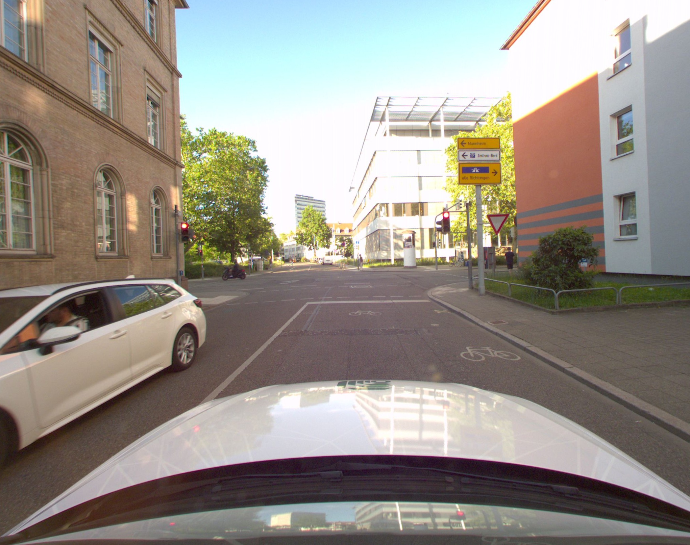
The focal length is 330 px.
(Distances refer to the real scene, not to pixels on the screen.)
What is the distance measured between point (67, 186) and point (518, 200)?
706 inches

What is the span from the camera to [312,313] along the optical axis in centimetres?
932

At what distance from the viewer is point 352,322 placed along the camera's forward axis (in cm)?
776

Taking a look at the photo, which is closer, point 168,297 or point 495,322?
point 168,297

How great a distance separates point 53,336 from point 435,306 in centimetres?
881

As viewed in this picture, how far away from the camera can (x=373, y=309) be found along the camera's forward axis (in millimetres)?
9730

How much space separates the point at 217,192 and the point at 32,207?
2359 cm

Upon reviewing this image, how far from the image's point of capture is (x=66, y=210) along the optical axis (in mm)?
8643

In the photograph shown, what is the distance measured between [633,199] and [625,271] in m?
2.46

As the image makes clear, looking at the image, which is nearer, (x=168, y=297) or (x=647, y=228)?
(x=168, y=297)

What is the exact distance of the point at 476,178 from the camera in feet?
35.4

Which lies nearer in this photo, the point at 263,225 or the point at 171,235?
the point at 171,235

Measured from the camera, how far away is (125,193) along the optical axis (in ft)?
36.6

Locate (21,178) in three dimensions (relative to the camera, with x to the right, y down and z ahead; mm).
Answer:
(-7548, -2189, 7968)

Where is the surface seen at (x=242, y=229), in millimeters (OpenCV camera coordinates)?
(-12137, -5163, 39900)

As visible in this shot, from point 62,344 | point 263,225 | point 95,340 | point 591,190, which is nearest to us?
point 62,344

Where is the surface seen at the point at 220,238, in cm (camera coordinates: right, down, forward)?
(-1770, -493, 4786)

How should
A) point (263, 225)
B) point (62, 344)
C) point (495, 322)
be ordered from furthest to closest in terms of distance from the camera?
point (263, 225) > point (495, 322) > point (62, 344)

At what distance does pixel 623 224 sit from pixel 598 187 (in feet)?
5.28

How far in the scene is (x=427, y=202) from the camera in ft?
154

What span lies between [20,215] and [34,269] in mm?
1262

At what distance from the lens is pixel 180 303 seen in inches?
203

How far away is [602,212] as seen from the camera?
1134 cm
